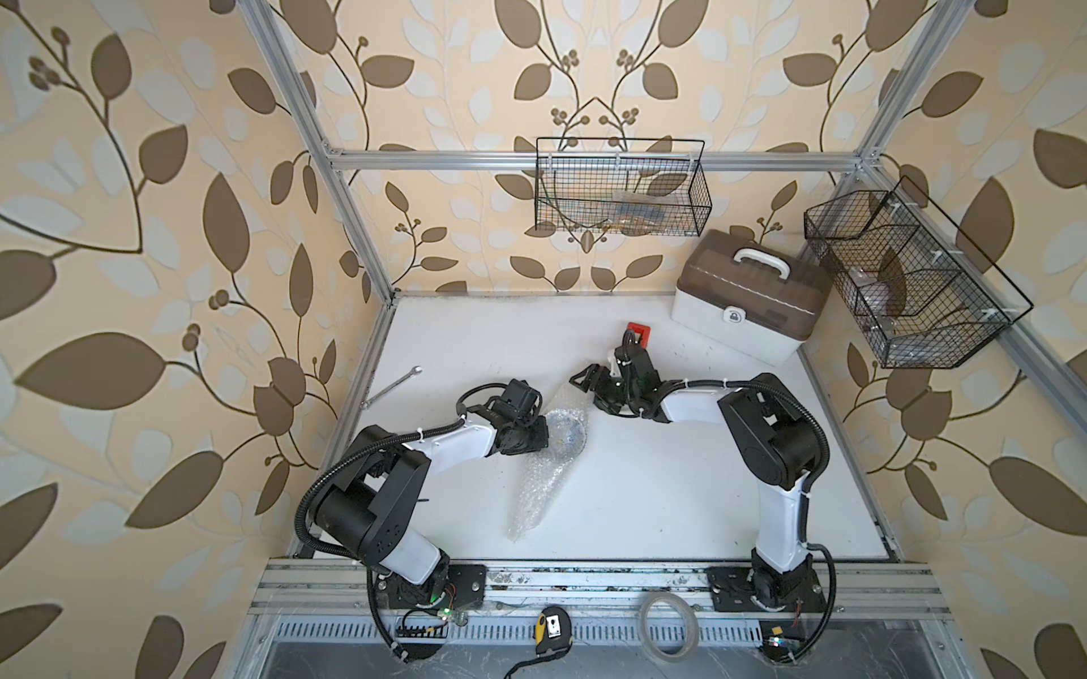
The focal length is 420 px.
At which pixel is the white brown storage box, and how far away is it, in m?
(760, 300), 0.931 m
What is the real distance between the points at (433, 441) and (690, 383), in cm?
41.5
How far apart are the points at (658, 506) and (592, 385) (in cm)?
27.7
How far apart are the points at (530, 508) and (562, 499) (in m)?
0.088
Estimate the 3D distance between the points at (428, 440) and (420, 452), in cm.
3.4
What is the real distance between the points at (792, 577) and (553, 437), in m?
0.472
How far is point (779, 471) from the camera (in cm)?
51.6
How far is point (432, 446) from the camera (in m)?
0.520
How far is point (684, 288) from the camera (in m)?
1.071
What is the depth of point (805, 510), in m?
0.569
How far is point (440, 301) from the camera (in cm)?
122.1
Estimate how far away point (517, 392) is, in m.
0.738
